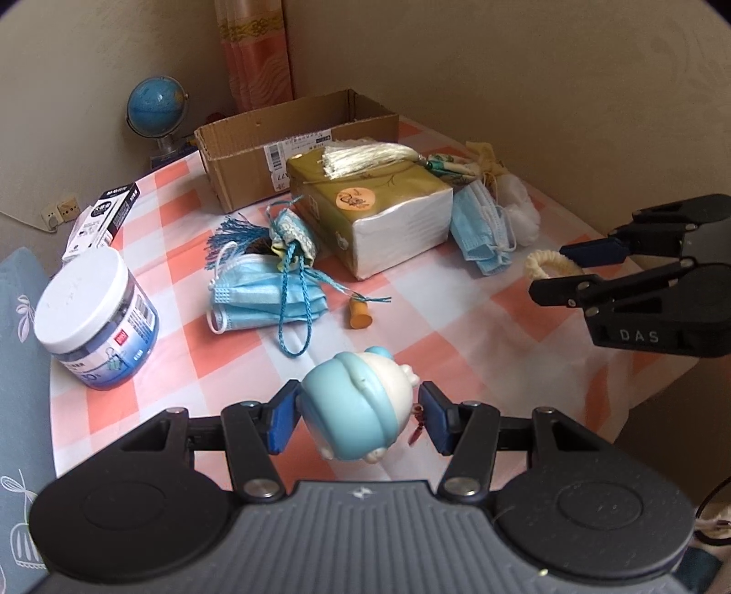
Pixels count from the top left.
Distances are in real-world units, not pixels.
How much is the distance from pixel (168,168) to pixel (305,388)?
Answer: roughly 484 mm
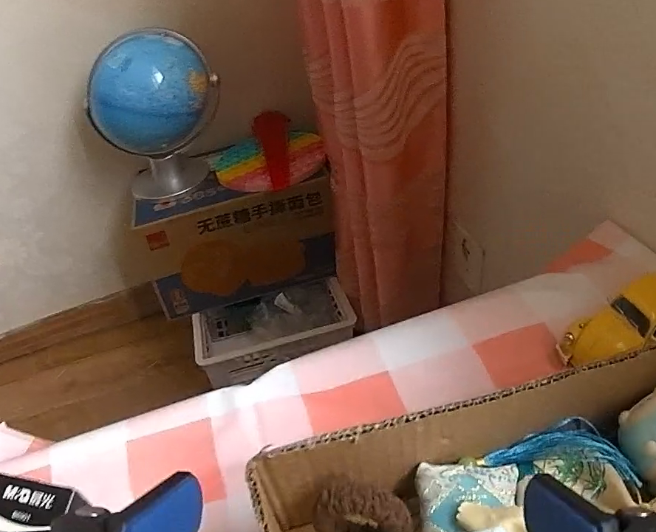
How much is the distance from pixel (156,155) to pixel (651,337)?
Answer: roughly 804 mm
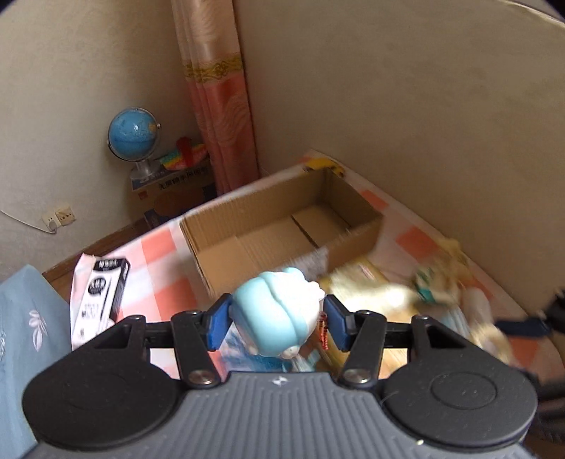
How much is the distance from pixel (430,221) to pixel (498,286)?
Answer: roughly 157 mm
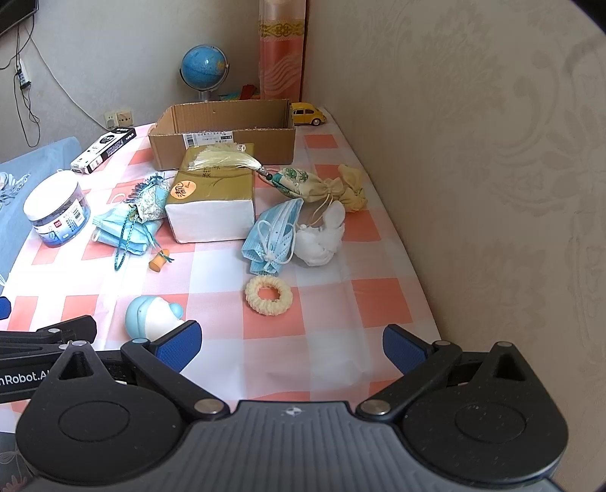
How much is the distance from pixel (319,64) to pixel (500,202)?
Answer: roughly 692 mm
